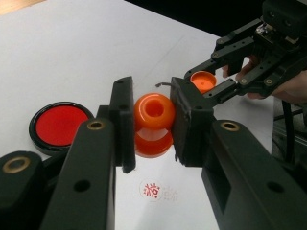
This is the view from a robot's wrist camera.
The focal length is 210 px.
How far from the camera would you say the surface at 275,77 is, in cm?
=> 21.0 cm
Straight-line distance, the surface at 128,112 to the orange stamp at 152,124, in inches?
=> 0.8 in
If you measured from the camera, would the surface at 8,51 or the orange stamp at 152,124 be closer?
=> the orange stamp at 152,124
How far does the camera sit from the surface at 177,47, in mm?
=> 413 mm
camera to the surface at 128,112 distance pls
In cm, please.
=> 7.7 cm
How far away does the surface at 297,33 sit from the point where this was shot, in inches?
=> 7.9 in
